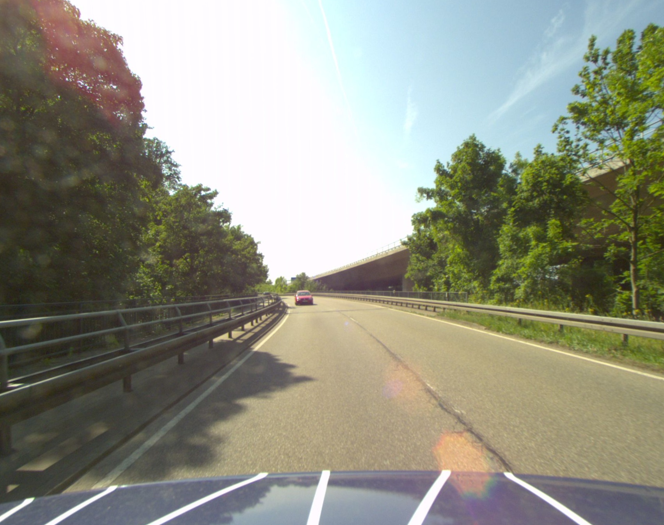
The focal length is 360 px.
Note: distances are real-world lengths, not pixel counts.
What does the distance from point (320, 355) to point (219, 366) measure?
256 centimetres

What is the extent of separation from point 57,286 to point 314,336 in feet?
34.1

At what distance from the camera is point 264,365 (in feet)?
25.5

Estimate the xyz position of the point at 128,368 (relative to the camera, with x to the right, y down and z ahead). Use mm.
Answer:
(-2743, 1401, 4531)

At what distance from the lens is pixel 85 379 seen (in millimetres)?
3671

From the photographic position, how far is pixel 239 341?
10.9 m

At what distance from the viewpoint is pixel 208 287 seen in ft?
99.1

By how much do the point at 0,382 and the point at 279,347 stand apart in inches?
239

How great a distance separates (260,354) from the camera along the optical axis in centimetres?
919

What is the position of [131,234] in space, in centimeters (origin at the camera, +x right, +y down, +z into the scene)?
(-1166, -157, 2016)

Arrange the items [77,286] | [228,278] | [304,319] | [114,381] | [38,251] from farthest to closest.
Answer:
1. [228,278]
2. [304,319]
3. [77,286]
4. [38,251]
5. [114,381]

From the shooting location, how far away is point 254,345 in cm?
1035

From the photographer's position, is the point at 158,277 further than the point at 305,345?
Yes

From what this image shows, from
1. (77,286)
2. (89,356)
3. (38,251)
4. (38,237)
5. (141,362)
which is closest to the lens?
(141,362)

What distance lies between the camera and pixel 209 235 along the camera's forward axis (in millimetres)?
28922

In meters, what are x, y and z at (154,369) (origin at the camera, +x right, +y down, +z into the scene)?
(-2.77, 1.62, 5.22)

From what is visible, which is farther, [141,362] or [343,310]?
[343,310]

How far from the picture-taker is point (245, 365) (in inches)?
309

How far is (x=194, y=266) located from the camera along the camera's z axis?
102 ft

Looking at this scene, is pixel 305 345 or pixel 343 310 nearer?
pixel 305 345

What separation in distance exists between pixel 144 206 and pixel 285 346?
934cm

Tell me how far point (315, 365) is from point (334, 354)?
132 cm

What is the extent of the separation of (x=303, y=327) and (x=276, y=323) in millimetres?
2107
